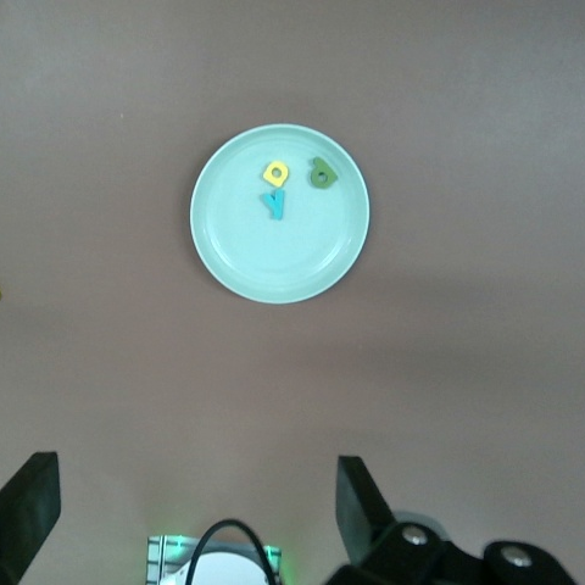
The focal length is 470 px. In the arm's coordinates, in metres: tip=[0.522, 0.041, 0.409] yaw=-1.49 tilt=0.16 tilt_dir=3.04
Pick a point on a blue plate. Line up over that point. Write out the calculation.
Blue plate: pixel (269, 258)
Spot straight below the gripper: (230, 252)
Offset right in the image ~ 0.047 m
Offset up in the image ~ -0.010 m
Image right, in the arm's axes = (cos(yaw), sin(yaw)) = (cos(-1.49), sin(-1.49)) = (0.081, -0.997)
Image up, in the arm's axes = (-sin(yaw), cos(yaw)) = (0.997, 0.081)
Move = offset right * image right + offset up * image up = 0.047 * (0.081, -0.997) + (-0.010) * (0.997, 0.081) = (-0.006, -0.048) m
New position = tip + move = (0.522, 0.041) + (-0.006, -0.048) = (0.516, -0.007) m
Length of the move = sqrt((-0.006)**2 + (-0.048)**2) = 0.048 m
Already lined up (within 0.02 m)? 0.048 >= 0.02, so no
